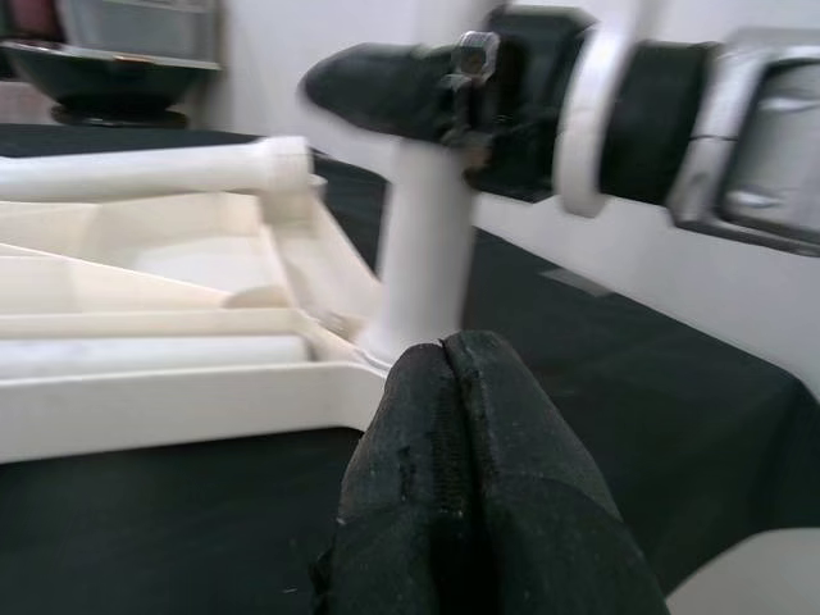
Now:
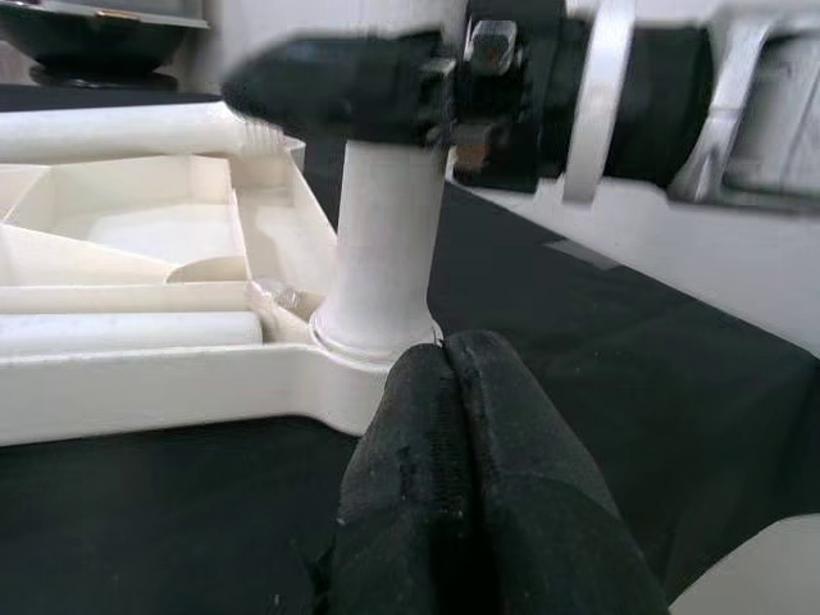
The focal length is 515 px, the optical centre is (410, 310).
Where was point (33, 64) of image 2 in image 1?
[55, 105]
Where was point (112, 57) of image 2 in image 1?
[127, 96]
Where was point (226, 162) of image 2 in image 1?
[255, 198]
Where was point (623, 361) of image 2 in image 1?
[618, 379]
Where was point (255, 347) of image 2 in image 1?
[303, 366]
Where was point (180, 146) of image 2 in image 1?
[213, 184]
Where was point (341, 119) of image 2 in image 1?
moved
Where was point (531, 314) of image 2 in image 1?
[533, 337]
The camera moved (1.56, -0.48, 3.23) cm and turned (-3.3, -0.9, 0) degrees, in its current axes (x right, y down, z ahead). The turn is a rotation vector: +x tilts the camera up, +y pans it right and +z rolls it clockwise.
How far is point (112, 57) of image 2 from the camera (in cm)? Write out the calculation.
Same point in image 1: (127, 96)
Lens distortion: small
With the camera's turn undone = (127, 96) rotated by (3.3, 0.9, 0) degrees = (130, 62)
Parallax in x = 130 - 112 = 18 px
Pixels from centre = 130 - 410 = -280 px
Depth = (focal length * move right - pixels from centre * move ahead) / parallax = (515 * 1.56 - (-280) * 3.23) / 18 = (803.4 - (-904.4)) / 18 = 1707.8 / 18 = 94.9 cm
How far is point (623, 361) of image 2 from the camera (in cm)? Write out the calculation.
Same point in image 1: (618, 379)
Lens distortion: small
With the camera's turn undone = (618, 379) rotated by (3.3, 0.9, 0) degrees = (626, 349)
Parallax in y = 349 - 361 = -12 px
Pixels from centre = 349 - 310 = 39 px
Depth = (focal length * move down - pixels from centre * move ahead) / parallax = (515 * (-0.48) - 39 * 3.23) / (-12) = (-247.2 - 125.97) / (-12) = -373.17 / (-12) = 31.1 cm
